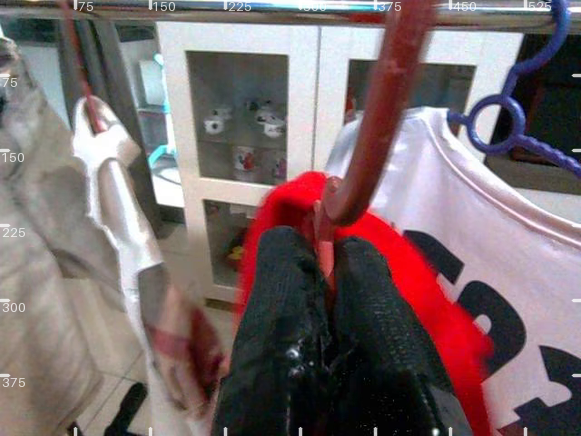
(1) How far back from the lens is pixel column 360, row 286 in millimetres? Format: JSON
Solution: {"answer_mm": 70}
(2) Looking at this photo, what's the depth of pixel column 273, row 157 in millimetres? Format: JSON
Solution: {"answer_mm": 977}
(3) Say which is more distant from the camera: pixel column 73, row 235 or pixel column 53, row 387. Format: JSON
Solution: {"answer": "pixel column 73, row 235"}
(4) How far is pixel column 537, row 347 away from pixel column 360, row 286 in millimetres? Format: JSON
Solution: {"answer_mm": 300}
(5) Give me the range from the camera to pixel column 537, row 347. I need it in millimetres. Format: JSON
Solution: {"answer_mm": 288}
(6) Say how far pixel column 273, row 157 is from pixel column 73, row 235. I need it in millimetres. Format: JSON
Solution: {"answer_mm": 563}
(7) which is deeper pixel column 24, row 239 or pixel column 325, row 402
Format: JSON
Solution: {"answer": "pixel column 24, row 239"}
